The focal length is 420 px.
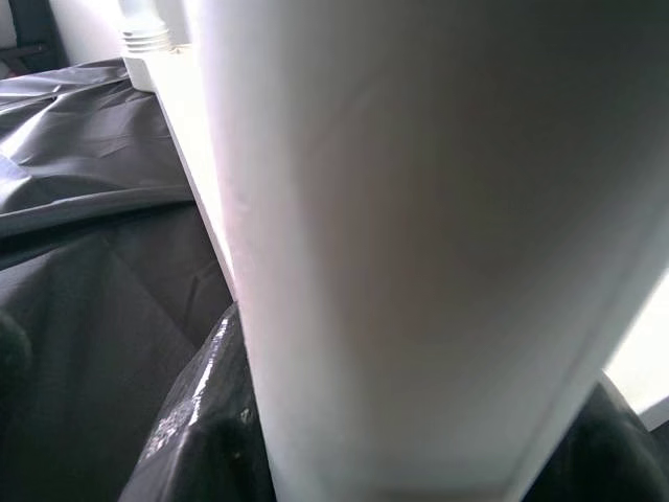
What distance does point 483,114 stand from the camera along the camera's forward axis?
0.143ft

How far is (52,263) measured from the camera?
0.220 meters

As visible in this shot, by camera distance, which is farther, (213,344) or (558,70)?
(213,344)

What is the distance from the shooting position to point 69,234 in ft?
0.780

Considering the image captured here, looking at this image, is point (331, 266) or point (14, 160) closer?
point (331, 266)

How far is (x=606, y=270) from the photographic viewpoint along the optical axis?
0.055 m

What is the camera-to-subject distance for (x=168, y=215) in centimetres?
26.7

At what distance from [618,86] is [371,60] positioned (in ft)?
0.081

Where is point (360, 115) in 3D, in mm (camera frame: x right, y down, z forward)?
(3, -14, 46)

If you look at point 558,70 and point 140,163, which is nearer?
point 558,70

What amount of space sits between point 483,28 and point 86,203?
0.267 meters

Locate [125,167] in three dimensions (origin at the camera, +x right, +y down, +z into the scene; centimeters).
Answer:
(-15.1, -5.7, 30.4)

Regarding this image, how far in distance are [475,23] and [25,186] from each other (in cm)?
30.7

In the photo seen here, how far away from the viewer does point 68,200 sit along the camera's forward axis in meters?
0.252

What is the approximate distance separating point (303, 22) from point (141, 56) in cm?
46.5

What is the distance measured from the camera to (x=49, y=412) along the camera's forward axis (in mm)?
169

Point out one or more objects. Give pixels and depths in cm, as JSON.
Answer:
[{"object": "leg", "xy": [418, 230], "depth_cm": 4.9}]

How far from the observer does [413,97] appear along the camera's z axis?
4.4cm
